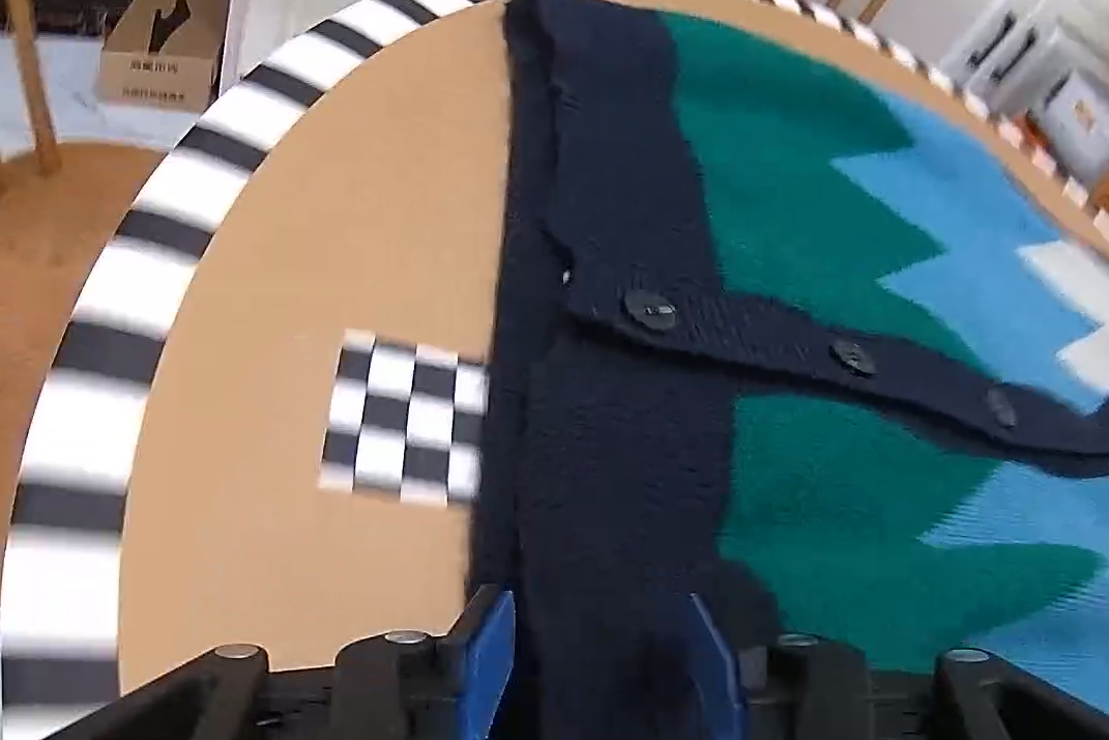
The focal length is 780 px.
How far from the camera would you say the knitted garment at (726, 215) is?
(A) 48.2cm
(B) 32.9cm
(C) 70.7cm
Answer: (B)
How much distance separates the camera from the checkered marker at (403, 425)?
(A) 42.9cm
(B) 21.3cm
Answer: (B)
Work out how far the checkered marker at (403, 425) is from the knitted garment at (726, 215).
(A) 8.5cm
(B) 84.6cm
(C) 39.4cm
(D) 18.3cm
Answer: (D)
need width of the checkered marker at (403, 425)
(A) 4.4cm
(B) 8.2cm
Answer: (A)
